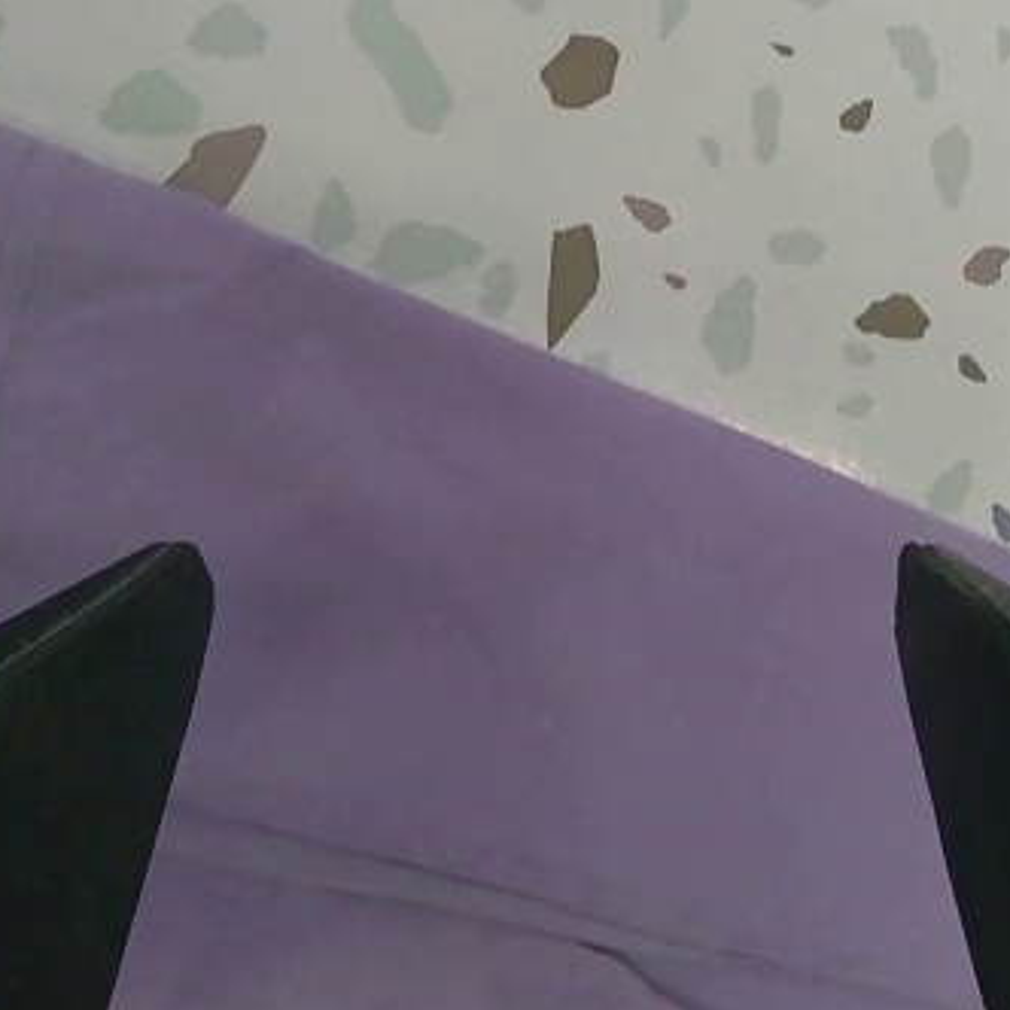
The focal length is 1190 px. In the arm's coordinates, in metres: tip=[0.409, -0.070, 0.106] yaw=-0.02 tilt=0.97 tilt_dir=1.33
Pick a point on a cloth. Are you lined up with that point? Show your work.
Cloth: pixel (549, 804)
Going straight down, the gripper lands at: (421, 536)
Gap right in the image ~ 0.027 m
Gap up in the image ~ -0.054 m
Image right, in the arm's axes = (cos(yaw), sin(yaw)) = (cos(-0.02), sin(-0.02)) = (1.000, -0.020)
Image up, in the arm's axes = (-sin(yaw), cos(yaw)) = (0.020, 1.000)
Move = gap right * image right + gap up * image up = 0.027 * (1.000, -0.020) + (-0.054) * (0.020, 1.000) = (0.026, -0.055) m
Target = tip + move = (0.409, -0.070) + (0.026, -0.055) = (0.435, -0.125) m
Distance to move = sqrt(0.026**2 + (-0.055)**2) = 0.061 m
Lined up (within 0.02 m)? 0.061 >= 0.02, so no
